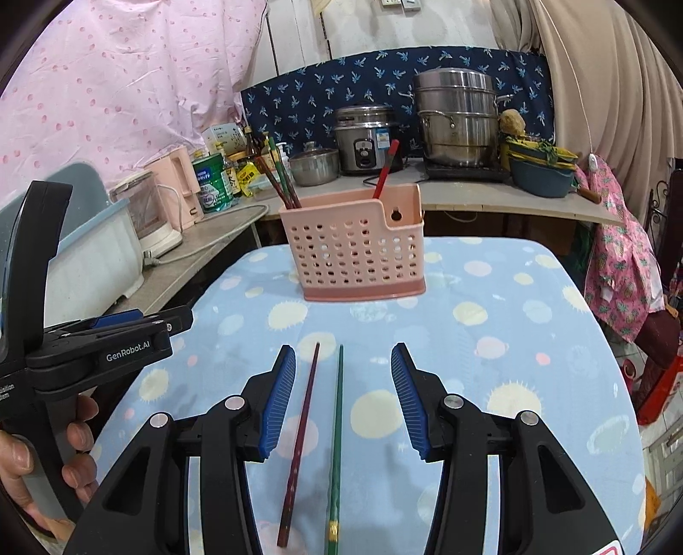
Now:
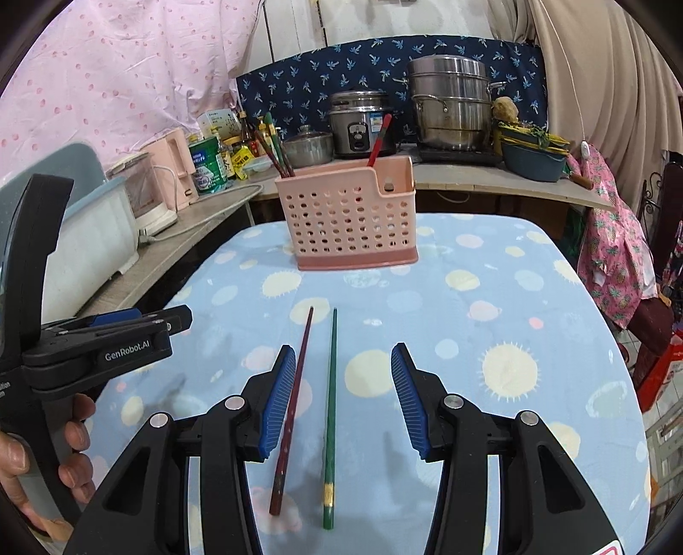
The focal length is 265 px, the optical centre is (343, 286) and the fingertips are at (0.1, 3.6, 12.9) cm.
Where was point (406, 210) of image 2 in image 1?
[413, 242]
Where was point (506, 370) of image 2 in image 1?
[510, 410]
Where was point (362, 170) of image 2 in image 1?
[368, 202]
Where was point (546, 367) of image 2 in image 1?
[550, 405]
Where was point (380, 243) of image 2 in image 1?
[387, 275]
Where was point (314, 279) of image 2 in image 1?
[320, 312]
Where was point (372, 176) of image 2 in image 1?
[379, 208]
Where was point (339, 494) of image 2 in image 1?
[343, 529]
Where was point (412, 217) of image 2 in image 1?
[420, 249]
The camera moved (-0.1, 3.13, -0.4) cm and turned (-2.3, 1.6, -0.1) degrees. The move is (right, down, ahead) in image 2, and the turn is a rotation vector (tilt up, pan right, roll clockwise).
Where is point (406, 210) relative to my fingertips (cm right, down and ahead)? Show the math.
In image 1: (413, 242)
Lens distortion: too large to triangulate
Depth ≈ 33.6 cm
Right of the camera ≈ 8.4 cm
Down from the camera ≈ -10.1 cm
From the fingertips = (right, down, depth) - fingertips = (8.4, -10.1, 33.6) - (0.1, 3.6, 12.9) = (8.3, -13.7, 20.7) cm
Between the fingers? no
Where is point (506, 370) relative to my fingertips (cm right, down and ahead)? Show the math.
In image 1: (510, 410)
Lens distortion: too large to triangulate
Depth ≈ 21.2 cm
Right of the camera ≈ 15.7 cm
Down from the camera ≈ 8.1 cm
From the fingertips = (right, down, depth) - fingertips = (15.7, 8.1, 21.2) - (0.1, 3.6, 12.9) = (15.6, 4.5, 8.3) cm
Between the fingers? no
